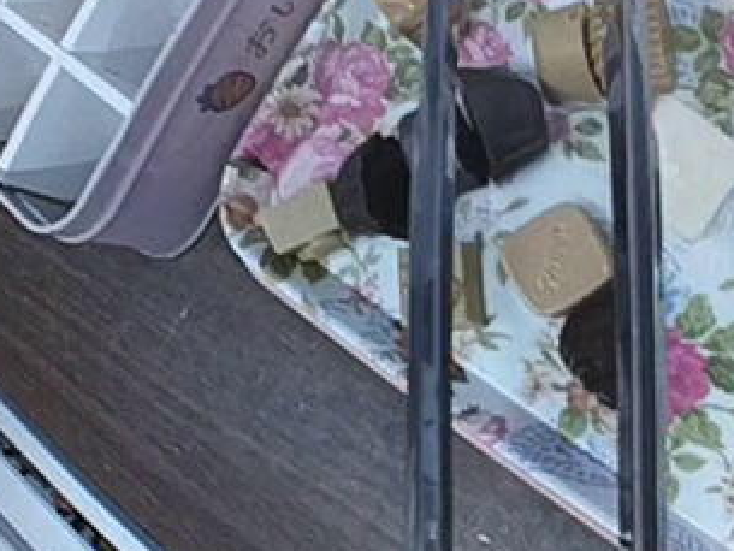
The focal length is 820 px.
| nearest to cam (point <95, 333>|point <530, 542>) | point <530, 542> |
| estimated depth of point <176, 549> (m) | 0.26 |
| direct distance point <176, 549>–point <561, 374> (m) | 0.14 |
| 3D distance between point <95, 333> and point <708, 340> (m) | 0.21 |
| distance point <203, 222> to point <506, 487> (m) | 0.13 |
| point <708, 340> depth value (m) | 0.19 |
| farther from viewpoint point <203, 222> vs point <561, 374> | point <203, 222> |
